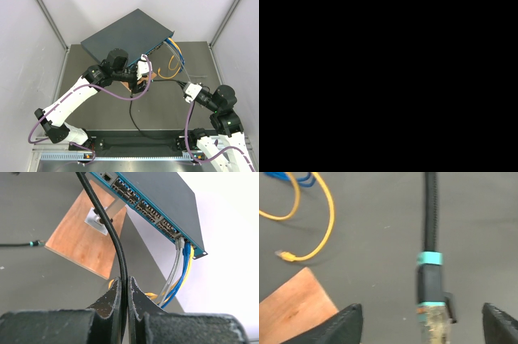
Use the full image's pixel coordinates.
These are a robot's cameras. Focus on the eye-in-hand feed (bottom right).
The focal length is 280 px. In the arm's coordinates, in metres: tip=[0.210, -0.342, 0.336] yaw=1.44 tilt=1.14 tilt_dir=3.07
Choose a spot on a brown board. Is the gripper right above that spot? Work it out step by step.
Brown board: pixel (280, 317)
Going straight down, the gripper lands at: (451, 337)
Error right in the picture ≈ -0.294 m
Error up in the picture ≈ 0.035 m
Picture right, in the arm's axes = (cos(yaw), sin(yaw)) = (cos(1.44), sin(1.44)) = (0.130, 0.991)
Picture up, in the arm's axes = (-sin(yaw), cos(yaw)) = (-0.991, 0.130)
Move = error right × picture right + error up × picture up = -0.294 × (0.130, 0.991) + 0.035 × (-0.991, 0.130) = (-0.073, -0.287) m
Target = tip + move = (0.210, -0.342) + (-0.073, -0.287) = (0.137, -0.629) m
Length of the move = √((-0.073)² + (-0.287)²) = 0.296 m
Lined up (within 0.02 m)? 0.296 ≥ 0.02, so no
